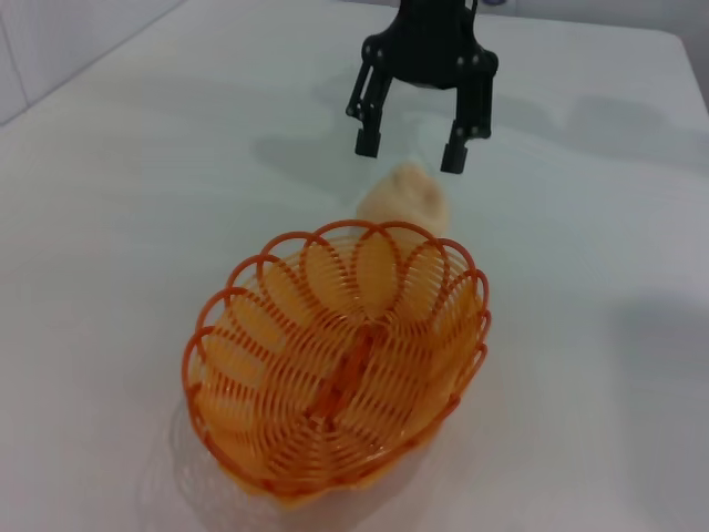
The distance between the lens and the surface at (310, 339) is fourteen inches.
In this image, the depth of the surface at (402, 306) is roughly fifteen inches.
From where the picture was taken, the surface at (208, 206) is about nineteen inches away.
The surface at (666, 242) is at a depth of eighteen inches.
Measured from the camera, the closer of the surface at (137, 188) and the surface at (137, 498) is the surface at (137, 498).
